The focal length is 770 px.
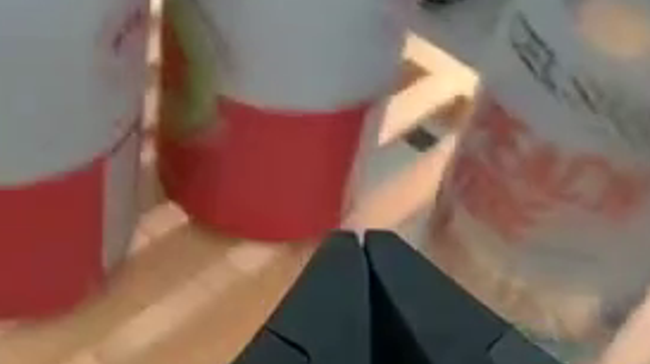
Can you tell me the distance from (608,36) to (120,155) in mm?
108

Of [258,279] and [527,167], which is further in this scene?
[258,279]

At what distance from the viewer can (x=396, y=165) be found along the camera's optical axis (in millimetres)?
276

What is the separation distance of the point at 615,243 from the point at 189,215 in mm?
120

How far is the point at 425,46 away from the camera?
32.6 cm

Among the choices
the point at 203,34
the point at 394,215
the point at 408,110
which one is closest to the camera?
the point at 203,34

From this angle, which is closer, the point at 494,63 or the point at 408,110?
the point at 494,63

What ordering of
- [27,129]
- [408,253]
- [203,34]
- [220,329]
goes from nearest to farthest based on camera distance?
[408,253] < [27,129] < [203,34] < [220,329]

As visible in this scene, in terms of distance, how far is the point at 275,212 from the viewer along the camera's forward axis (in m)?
0.22

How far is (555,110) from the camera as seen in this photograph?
15.1 cm

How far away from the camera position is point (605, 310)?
0.19 m

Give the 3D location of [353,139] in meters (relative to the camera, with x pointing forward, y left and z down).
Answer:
(0.208, -0.008, -0.012)

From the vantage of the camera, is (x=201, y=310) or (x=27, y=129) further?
(x=201, y=310)

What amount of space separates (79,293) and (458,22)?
85.08 inches

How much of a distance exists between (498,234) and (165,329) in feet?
0.31

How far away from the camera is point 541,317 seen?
0.622 feet

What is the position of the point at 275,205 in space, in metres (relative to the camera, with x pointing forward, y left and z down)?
(0.216, 0.014, 0.006)

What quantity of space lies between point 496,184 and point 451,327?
0.10 metres

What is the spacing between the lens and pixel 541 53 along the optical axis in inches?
5.82

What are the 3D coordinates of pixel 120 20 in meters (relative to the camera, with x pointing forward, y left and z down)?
(0.149, 0.040, -0.032)

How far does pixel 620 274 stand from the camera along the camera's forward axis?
17.6 cm

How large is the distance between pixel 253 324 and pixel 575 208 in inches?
3.80

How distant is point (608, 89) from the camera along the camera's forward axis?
0.14 m
